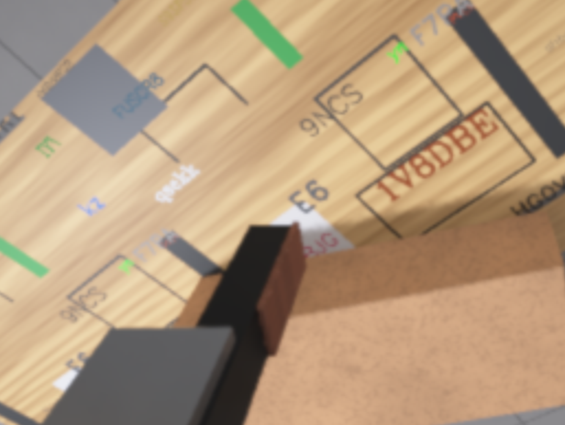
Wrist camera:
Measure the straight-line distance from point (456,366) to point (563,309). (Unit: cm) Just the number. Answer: 6.2
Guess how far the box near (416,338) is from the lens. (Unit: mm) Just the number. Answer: 248
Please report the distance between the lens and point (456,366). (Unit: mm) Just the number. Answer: 254
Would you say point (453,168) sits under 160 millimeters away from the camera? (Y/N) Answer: N
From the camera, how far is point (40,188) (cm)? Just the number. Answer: 30.3
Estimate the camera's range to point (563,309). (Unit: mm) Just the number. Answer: 218
